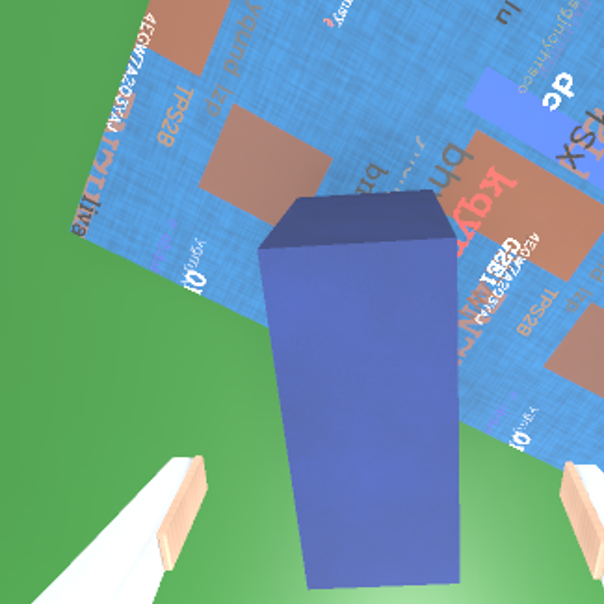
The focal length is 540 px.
Input: The point at (480, 467): less than 400 mm from camera?
Output: yes
Input: Which one is closer up, the block at (368, 385) or the point at (153, 19)?
Output: the block at (368, 385)
Input: Is the point at (65, 439) or is the point at (329, 584) the farther one from the camera?
Output: the point at (65, 439)
Input: Give me the depth of the point at (420, 84).
Output: 201 mm
Input: Length of the straight line joining the block at (368, 385) and the point at (309, 125)?
Output: 107 mm
